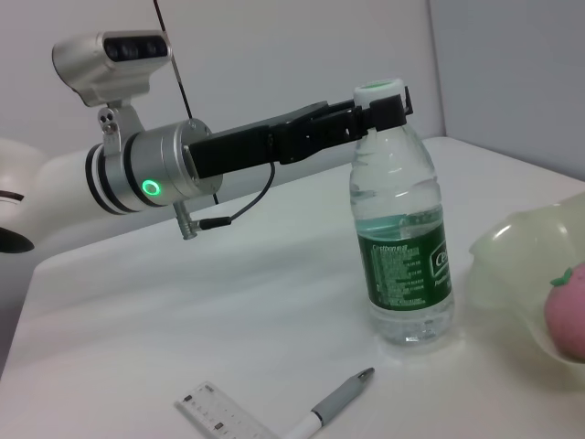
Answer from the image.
Who is nearer to the camera, the bottle seen at (402, 248) or pixel (469, 240)? Answer: The bottle seen at (402, 248).
Who is nearer to the camera, the pen seen at (334, 406) or pixel (493, 26)? Answer: The pen seen at (334, 406).
Who is nearer to the camera, pixel (115, 405) or pixel (472, 14)? Answer: Pixel (115, 405).
Range to the ruler seen at (220, 416)? Answer: 14.8 inches.
Q: distance between the ruler seen at (220, 416) and the bottle seen at (402, 248)? Answer: 6.6 inches.
Guess how far pixel (285, 410) is from the lens. Answer: 14.6 inches.
